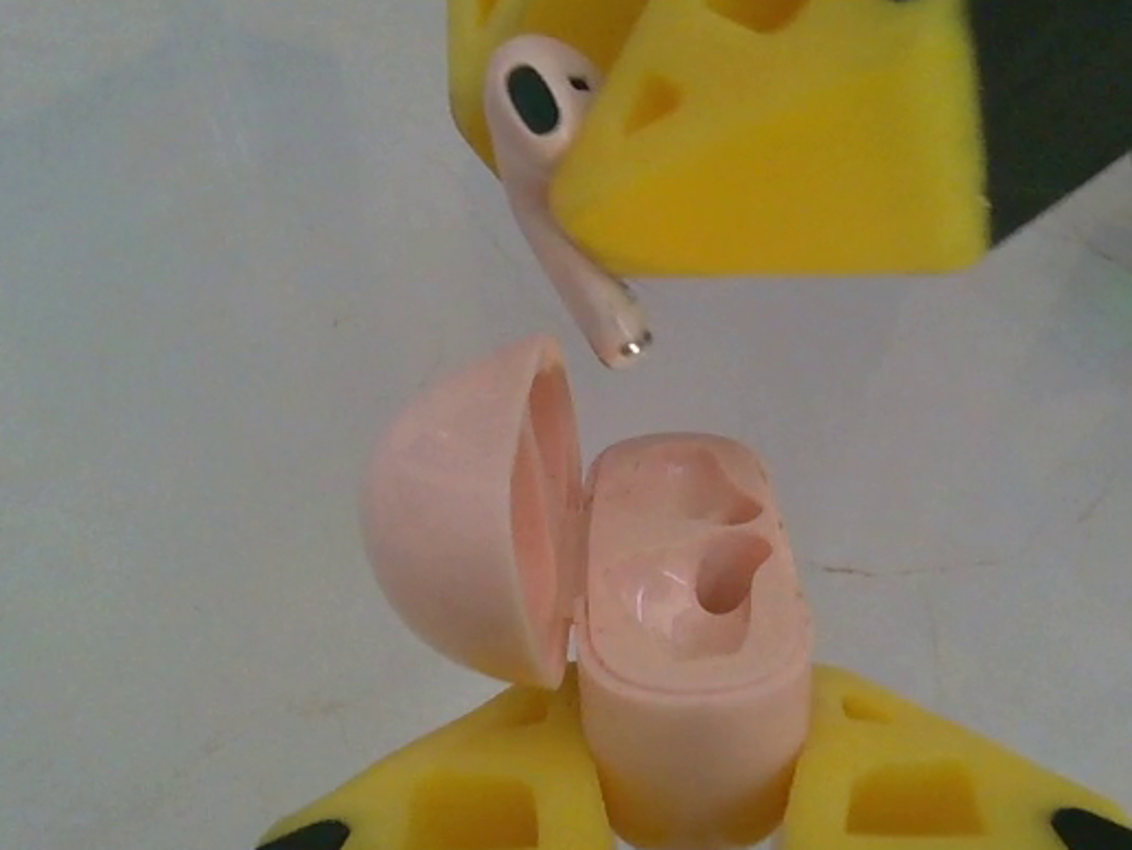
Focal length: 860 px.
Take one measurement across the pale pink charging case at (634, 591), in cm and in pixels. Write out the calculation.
Actual size ≈ 4.4 cm
Edge pixels: (431, 390), (797, 753)
Size in the image = √((797 − 431)² + (753 − 390)²) = 515 px
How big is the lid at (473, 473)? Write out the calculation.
Actual size ≈ 2.8 cm
Edge pixels: (460, 663), (481, 361)
Size in the image = √((481 − 460)² + (663 − 361)²) = 303 px
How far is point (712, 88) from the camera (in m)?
0.068
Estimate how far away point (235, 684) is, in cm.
20.8
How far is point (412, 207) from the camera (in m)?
0.368
